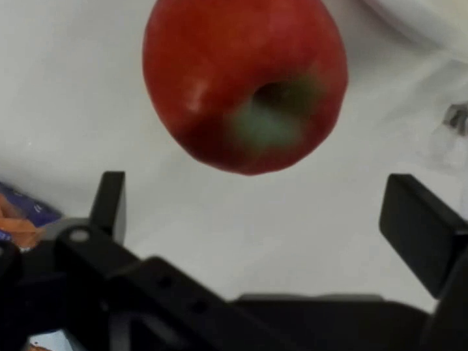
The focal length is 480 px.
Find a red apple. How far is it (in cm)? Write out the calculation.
Pixel: (246, 75)
Edge pixels: (159, 118), (325, 7)
Apparent size = √((325 - 159)² + (118 - 7)²) = 200 px
Actual size ≈ 5.9 cm
Distance from the camera = focal length × actual size / apparent size = 480 × 5.9 / 200 = 14.2 cm
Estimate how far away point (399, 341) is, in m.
0.09
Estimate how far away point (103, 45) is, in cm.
20.7
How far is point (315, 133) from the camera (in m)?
0.15
